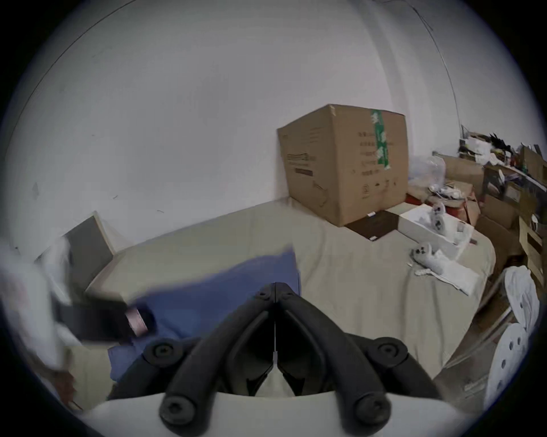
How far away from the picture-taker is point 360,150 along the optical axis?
0.548 meters

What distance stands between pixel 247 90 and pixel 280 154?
503 mm

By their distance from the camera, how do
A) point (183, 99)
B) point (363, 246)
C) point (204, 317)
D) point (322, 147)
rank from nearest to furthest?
1. point (204, 317)
2. point (363, 246)
3. point (322, 147)
4. point (183, 99)

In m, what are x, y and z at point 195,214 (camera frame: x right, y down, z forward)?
(-0.539, -0.033, 1.030)

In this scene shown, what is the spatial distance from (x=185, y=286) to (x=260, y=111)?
1059 mm

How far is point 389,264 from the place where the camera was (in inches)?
15.35

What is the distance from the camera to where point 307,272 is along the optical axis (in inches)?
17.56

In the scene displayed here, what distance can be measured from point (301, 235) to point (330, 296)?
1.060 ft

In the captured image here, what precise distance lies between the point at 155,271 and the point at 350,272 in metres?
0.773

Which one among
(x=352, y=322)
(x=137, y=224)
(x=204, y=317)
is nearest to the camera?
(x=352, y=322)

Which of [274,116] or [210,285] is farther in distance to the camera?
[274,116]

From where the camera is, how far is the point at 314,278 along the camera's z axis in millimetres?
421

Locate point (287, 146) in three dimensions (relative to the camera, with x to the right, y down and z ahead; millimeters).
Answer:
(86, -450, 935)

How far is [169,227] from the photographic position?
1.001 meters

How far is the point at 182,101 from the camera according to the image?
2.434ft

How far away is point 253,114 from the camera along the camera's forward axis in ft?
2.977

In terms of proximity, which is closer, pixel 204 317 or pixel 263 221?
pixel 204 317

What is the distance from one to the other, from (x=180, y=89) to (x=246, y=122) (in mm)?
520

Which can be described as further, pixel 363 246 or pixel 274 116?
pixel 274 116

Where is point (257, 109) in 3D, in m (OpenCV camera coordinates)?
(-0.101, -0.713, 0.902)

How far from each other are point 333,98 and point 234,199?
3.578 feet

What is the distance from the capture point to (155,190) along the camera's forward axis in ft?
2.927

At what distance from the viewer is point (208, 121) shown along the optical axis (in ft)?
2.775
